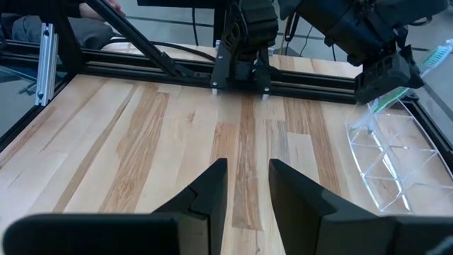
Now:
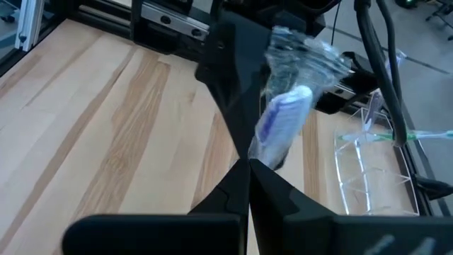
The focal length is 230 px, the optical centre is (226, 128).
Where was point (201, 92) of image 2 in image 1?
[200, 111]
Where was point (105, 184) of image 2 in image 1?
[112, 208]
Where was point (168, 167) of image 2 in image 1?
[172, 184]
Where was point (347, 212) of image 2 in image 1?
[377, 204]
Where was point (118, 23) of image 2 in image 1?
[121, 67]
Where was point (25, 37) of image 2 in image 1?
[42, 95]
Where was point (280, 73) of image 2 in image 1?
moved
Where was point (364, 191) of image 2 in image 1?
[392, 179]
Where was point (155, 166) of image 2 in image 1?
[160, 184]
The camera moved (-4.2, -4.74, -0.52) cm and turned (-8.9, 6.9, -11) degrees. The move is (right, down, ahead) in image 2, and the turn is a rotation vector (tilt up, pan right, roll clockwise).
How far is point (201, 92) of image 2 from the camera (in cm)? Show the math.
Match in image 1: (200, 111)
Lens distortion: small
Without the rotation = (200, 111) rotated by (8.9, -6.9, 11) degrees = (178, 66)
Disparity in y = 66 - 92 = -26 px
Pixels from centre = 66 - 128 = -62 px
Depth = (focal length × move down - pixels from centre × move ahead) / disparity = (230 × (-4.74) - (-62) × (-0.52)) / (-26) = (-1090.2 - 32.24) / (-26) = -1122.44 / (-26) = 43.2 cm
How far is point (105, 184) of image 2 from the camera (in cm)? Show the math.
Match in image 1: (112, 208)
Lens distortion: small
Without the rotation = (112, 208) rotated by (8.9, -6.9, 11) degrees = (69, 148)
Disparity in x = 69 - 105 = -36 px
Pixels from centre = 69 - 226 = -157 px
Depth = (focal length × move right - pixels from centre × move ahead) / disparity = (230 × (-4.2) - (-157) × (-0.52)) / (-36) = (-966 - 81.64) / (-36) = -1047.64 / (-36) = 29.1 cm
